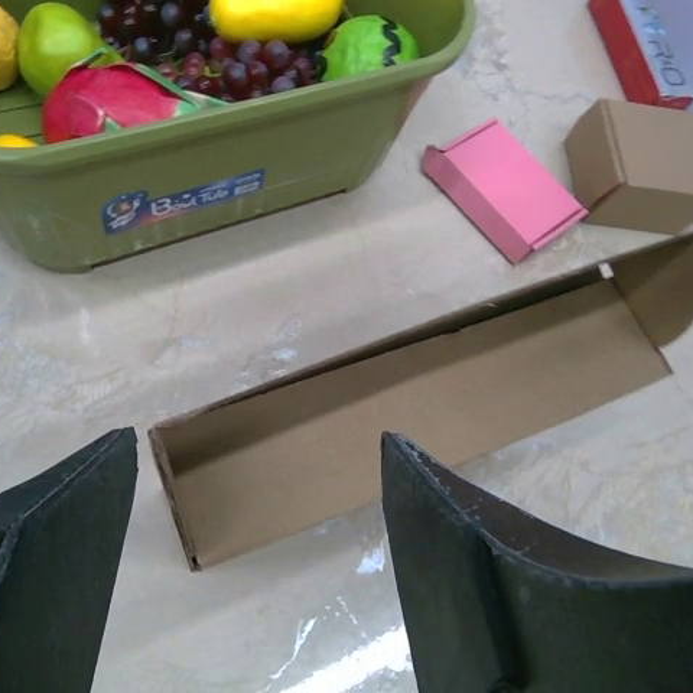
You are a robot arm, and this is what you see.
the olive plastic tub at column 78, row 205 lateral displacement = 120mm to the left
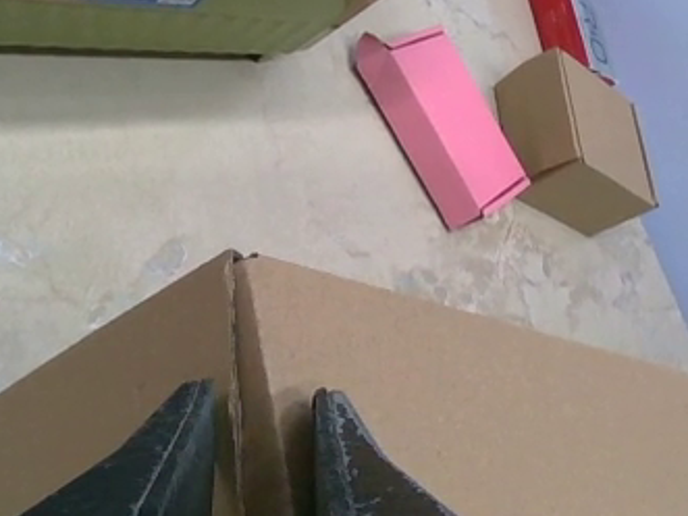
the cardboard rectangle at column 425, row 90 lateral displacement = 88mm to the right
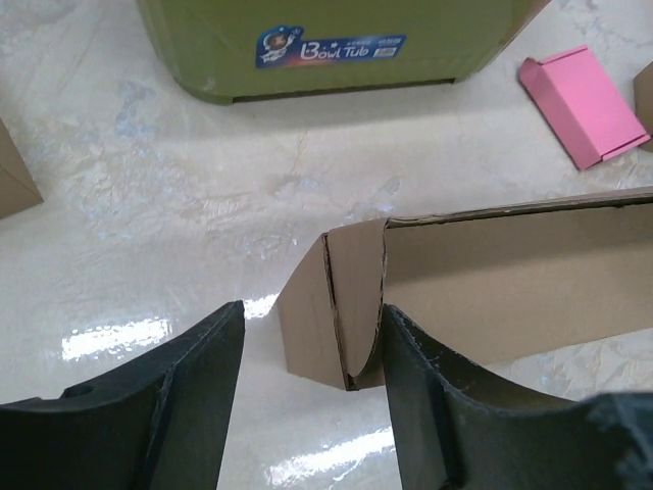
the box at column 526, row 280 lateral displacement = 92mm to the right
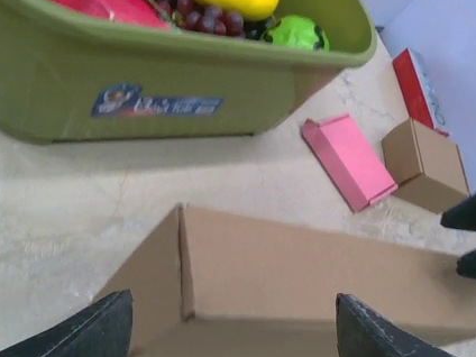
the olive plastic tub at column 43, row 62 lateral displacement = 130mm to the left
